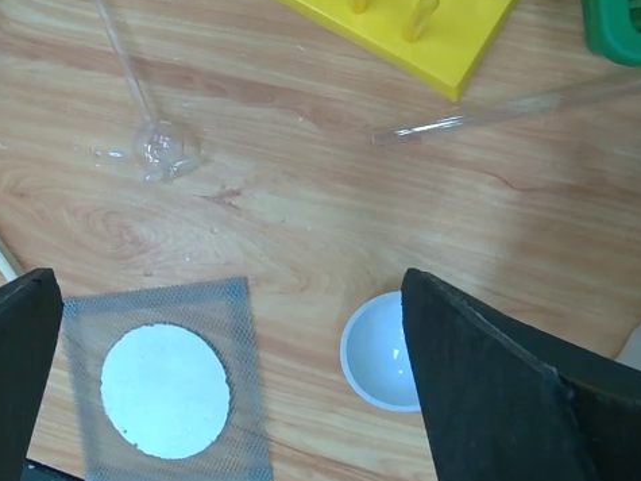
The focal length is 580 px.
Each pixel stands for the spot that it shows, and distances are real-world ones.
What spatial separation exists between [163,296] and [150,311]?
0.01m

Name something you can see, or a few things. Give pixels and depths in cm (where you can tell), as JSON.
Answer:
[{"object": "white bowl", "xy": [375, 353], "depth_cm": 32.8}, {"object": "thin glass dropper", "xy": [130, 73]}, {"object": "grey mesh square", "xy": [166, 383]}]

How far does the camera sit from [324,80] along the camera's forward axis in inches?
12.96

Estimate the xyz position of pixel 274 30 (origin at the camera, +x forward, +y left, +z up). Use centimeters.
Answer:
(32.8, 2.7, 12.1)

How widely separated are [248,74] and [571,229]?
19.5 cm

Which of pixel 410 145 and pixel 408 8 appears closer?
pixel 408 8

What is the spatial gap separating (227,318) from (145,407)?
8.0 centimetres

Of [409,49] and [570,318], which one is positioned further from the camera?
[570,318]

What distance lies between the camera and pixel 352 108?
0.33m

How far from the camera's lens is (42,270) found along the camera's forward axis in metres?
0.14

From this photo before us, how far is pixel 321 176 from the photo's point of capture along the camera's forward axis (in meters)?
0.34

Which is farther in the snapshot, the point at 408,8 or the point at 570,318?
the point at 570,318

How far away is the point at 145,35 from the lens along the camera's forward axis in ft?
1.09

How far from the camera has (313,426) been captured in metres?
0.35

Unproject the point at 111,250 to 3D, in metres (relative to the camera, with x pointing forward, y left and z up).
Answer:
(0.347, 0.130, -0.006)

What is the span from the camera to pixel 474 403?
0.11 meters

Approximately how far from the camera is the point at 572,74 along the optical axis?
32.2cm

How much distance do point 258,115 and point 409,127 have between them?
8.5 cm
